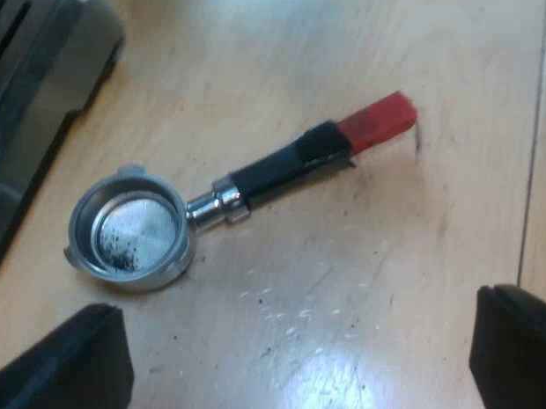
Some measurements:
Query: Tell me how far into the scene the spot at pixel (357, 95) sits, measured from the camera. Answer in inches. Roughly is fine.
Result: 14in
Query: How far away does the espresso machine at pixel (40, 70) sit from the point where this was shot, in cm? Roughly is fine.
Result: 30cm
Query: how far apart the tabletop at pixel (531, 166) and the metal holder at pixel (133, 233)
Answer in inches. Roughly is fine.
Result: 10in
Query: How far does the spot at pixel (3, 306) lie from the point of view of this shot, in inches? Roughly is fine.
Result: 12in
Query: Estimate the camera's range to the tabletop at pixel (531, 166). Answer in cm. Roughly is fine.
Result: 33cm
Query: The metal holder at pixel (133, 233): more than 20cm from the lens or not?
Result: yes
